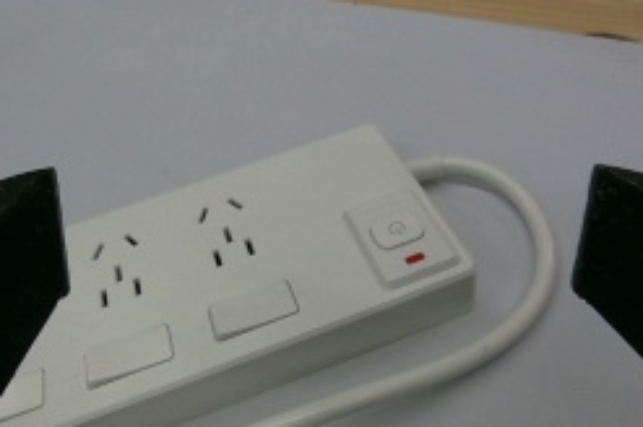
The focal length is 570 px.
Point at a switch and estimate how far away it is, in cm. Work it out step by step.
Pixel: (126, 355)
Edge pixels: (86, 368), (171, 342)
Size in pixels = √((171 - 86)² + (368 - 342)²) = 89 px
Real size ≈ 2.9 cm
Depth = focal length × real size / size in pixels = 570 × 2.9 / 89 = 18.6 cm
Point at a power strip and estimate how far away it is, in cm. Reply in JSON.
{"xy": [279, 266], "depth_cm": 20.2}
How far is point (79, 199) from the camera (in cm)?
28.2
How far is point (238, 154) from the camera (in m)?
0.284
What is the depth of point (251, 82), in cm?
32.8
